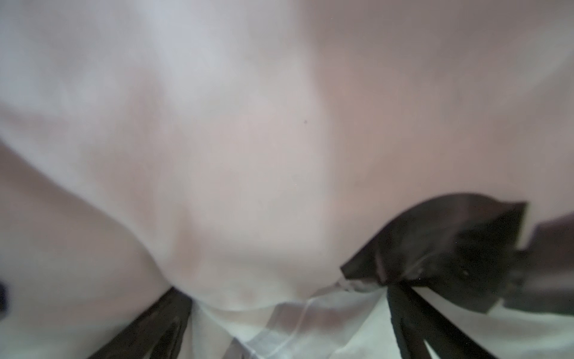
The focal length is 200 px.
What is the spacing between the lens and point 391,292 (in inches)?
3.41

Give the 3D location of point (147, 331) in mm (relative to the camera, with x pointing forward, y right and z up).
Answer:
(69, -48, -50)

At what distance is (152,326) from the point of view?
0.071 meters

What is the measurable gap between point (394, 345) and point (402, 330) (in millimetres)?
23

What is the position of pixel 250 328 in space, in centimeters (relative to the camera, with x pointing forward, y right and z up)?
(8.6, -1.6, -6.0)

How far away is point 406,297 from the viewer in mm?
77

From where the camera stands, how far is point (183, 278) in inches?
2.94

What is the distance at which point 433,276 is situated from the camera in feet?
0.262

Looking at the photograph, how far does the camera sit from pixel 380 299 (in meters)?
0.089

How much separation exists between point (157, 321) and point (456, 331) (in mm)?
99

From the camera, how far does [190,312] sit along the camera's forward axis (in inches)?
3.41

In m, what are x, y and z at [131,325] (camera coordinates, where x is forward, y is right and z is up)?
(0.067, -0.052, -0.046)

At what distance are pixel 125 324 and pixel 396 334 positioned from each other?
0.105m

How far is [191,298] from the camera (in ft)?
0.274

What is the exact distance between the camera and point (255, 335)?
87 mm
